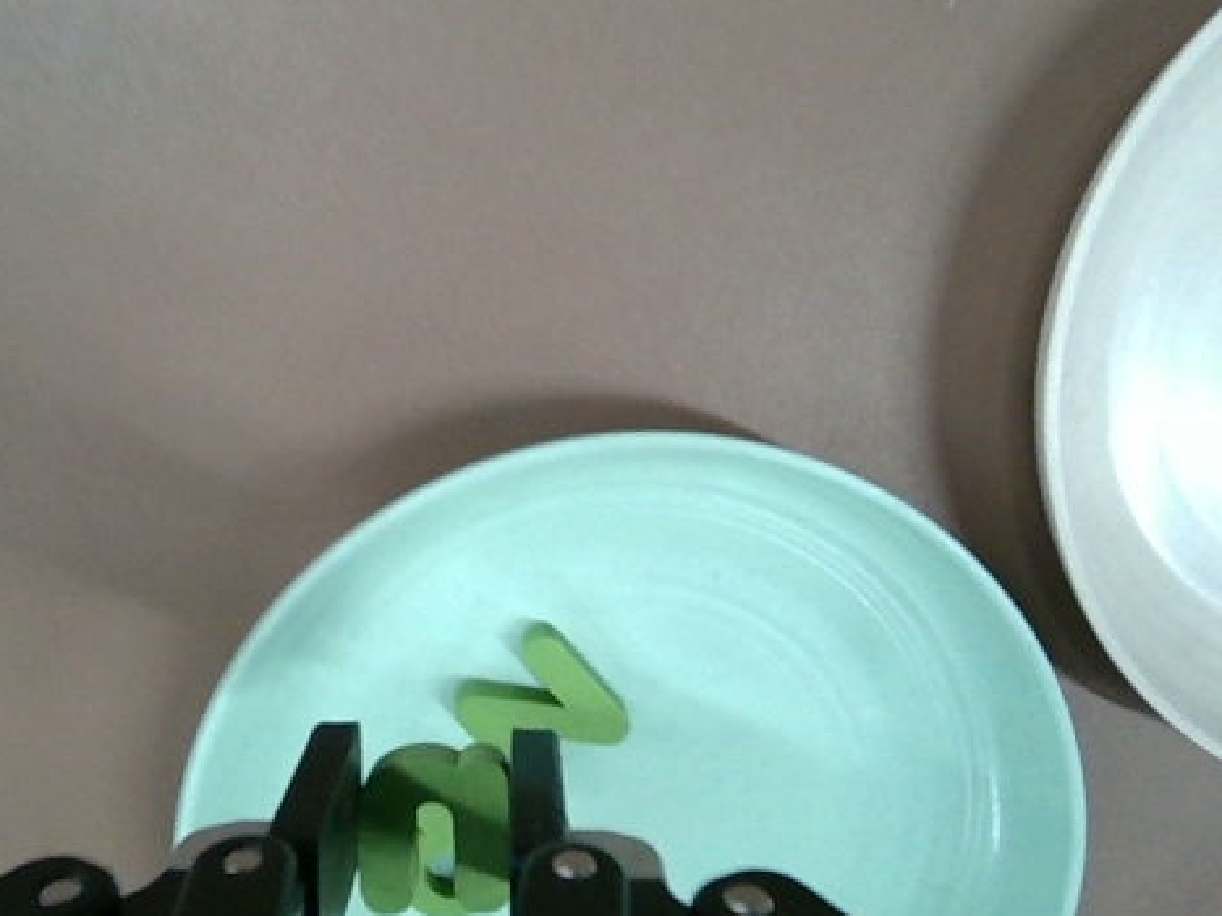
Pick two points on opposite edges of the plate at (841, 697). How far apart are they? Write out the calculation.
Actual span ≈ 17.9 cm
Edges: (284, 596), (1079, 781)
Span in the image = √((1079 − 284)² + (781 − 596)²) = 816 px
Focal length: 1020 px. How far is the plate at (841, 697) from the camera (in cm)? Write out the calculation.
Depth = focal length × actual span / span in the image = 1020 × 17.9 / 816 = 22.4 cm
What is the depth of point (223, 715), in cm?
20.5
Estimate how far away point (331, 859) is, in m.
0.135
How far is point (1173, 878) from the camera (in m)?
0.257
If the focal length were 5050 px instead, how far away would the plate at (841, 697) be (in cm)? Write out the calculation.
Depth = focal length × actual span / span in the image = 5050 × 17.9 / 816 = 110.8 cm
